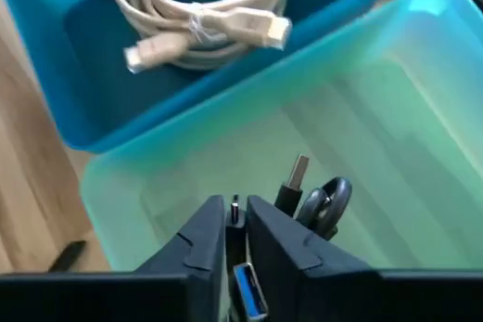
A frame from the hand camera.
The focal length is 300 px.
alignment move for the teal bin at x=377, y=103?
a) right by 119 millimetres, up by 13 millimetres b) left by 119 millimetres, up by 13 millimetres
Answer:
a
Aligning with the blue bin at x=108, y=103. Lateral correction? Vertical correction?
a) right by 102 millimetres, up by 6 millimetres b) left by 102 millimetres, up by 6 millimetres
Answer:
b
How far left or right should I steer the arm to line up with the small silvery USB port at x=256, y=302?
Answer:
Right by 3 millimetres
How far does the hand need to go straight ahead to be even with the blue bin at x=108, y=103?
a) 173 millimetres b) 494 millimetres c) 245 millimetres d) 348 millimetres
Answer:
a
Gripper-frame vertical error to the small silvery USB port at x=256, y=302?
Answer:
Down by 13 millimetres
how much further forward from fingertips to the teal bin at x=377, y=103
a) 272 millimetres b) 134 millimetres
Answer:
b
